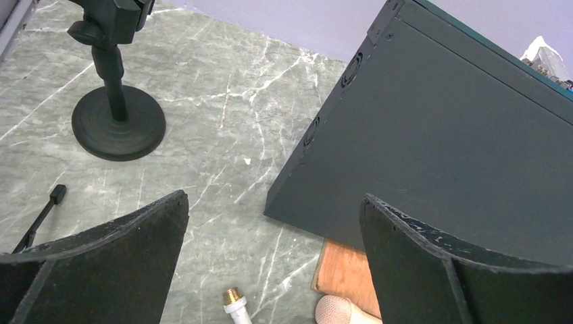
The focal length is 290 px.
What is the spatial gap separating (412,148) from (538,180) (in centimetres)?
15.4

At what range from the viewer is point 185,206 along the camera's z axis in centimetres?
14.6

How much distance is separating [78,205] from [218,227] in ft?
0.545

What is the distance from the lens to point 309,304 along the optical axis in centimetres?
39.5

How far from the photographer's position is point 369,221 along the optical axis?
0.433 ft

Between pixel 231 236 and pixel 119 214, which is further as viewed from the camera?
pixel 231 236

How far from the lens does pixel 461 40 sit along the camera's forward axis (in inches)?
9.45

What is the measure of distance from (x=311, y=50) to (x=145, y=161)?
39.0cm

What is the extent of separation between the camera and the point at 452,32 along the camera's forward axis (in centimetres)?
23.7

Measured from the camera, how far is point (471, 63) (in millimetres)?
251

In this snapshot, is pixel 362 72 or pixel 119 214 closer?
pixel 362 72

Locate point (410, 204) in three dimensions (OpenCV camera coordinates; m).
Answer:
(0.154, 0.050, 0.359)

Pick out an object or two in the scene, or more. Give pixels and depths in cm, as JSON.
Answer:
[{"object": "empty black stand", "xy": [118, 121], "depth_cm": 37.5}, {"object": "dark panel", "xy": [439, 135], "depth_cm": 29.6}]

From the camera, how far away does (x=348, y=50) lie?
59.5cm

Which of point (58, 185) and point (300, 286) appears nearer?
point (58, 185)

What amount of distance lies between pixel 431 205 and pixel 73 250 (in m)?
0.369

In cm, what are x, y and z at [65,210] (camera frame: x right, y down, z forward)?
(-25.3, 5.3, 33.2)

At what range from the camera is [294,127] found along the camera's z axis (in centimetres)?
50.2
